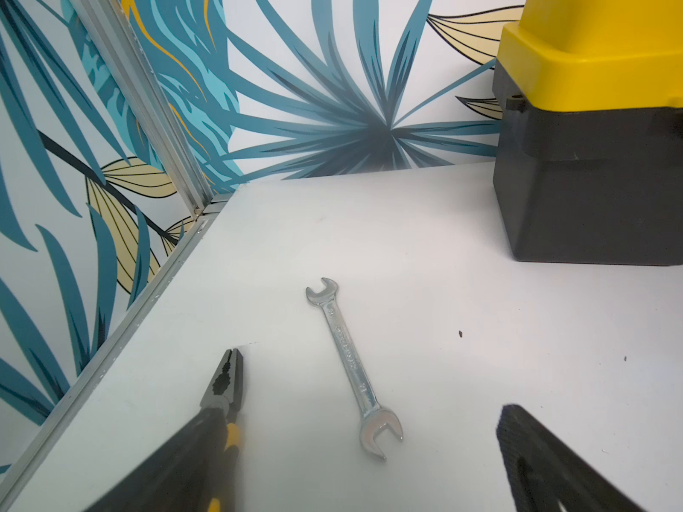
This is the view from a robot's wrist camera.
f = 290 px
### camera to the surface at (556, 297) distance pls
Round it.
I'd say 22 cm.

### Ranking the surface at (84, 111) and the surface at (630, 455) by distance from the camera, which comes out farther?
That would be the surface at (84, 111).

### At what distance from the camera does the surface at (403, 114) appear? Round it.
39 cm, roughly.

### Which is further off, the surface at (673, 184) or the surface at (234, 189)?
The surface at (234, 189), by depth.

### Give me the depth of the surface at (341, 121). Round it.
40 cm.

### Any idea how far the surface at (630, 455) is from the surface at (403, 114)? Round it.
38 cm or so.

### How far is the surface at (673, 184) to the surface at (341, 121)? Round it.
Close to 34 cm.

